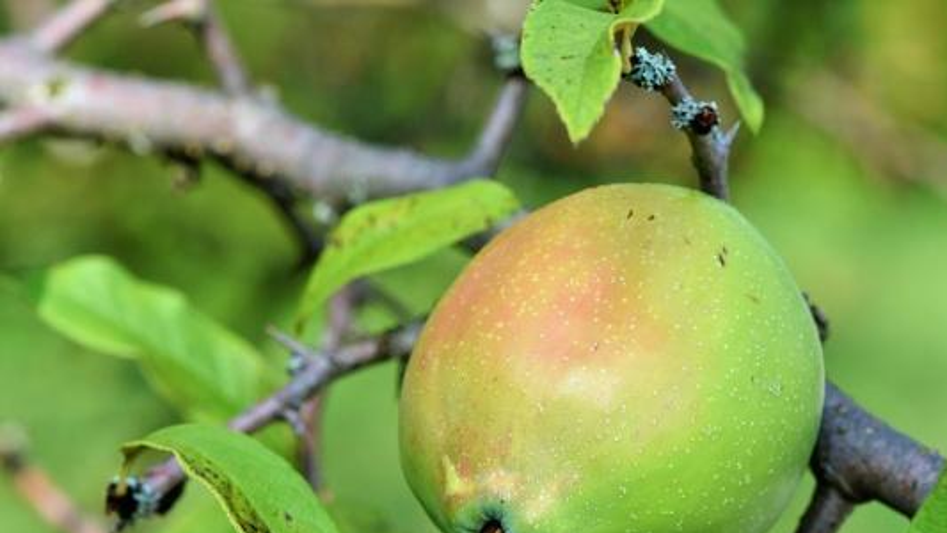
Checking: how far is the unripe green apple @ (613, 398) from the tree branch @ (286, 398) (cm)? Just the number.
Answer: 7.7
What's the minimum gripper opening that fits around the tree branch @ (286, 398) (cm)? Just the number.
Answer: 0.5
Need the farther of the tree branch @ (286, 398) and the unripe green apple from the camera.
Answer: tree branch
